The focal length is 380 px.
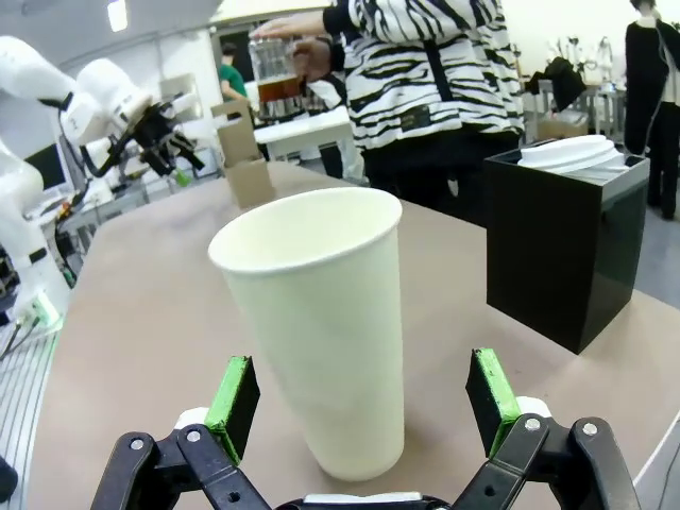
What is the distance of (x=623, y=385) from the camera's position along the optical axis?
0.743 feet

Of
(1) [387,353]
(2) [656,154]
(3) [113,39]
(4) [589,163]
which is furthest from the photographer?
(3) [113,39]

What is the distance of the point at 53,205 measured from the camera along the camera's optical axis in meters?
2.320

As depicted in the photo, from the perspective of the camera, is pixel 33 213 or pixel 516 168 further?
pixel 33 213

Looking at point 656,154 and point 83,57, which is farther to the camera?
point 83,57

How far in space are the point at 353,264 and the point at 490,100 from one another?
612 mm

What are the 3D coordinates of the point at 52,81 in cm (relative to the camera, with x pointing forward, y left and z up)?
(63.0, 65.0, 41.2)

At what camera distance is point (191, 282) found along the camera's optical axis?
53.0 cm

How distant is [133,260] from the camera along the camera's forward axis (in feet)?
2.166

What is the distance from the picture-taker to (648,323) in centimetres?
26.9

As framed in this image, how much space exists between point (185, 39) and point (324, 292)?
706.3 cm

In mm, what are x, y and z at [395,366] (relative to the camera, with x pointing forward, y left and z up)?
(187, -27, -51)

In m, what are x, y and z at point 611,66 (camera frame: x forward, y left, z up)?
(3.613, -3.468, 2.523)

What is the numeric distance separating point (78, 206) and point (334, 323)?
254.3 centimetres

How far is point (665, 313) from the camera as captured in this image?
27.1 centimetres

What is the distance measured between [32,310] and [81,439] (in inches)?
27.72

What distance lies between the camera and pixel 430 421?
251 mm

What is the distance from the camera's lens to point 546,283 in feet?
0.909

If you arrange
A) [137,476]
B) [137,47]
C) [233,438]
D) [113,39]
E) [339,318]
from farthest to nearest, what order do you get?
[137,47], [113,39], [339,318], [233,438], [137,476]

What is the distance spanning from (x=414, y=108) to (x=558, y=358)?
0.513 m

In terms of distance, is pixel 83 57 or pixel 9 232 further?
pixel 83 57

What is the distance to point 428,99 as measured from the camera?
0.632 metres

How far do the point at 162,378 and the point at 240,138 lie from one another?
24.69 inches
